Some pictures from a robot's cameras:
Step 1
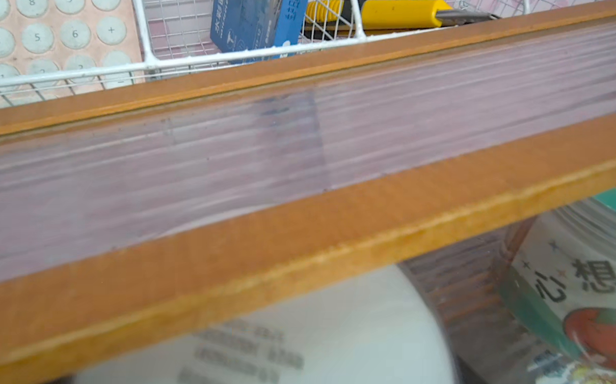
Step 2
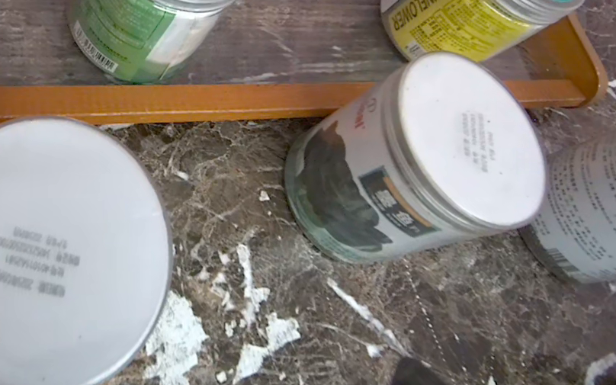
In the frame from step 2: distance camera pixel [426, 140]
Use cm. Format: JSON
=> {"value_cm": 26.3}
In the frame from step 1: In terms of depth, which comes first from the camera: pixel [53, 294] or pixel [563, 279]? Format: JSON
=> {"value": "pixel [53, 294]"}
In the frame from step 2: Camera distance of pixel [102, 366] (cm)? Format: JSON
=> {"value_cm": 15.6}
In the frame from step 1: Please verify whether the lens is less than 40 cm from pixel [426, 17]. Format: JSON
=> {"value": true}
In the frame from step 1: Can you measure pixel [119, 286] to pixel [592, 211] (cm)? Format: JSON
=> {"value_cm": 19.3}
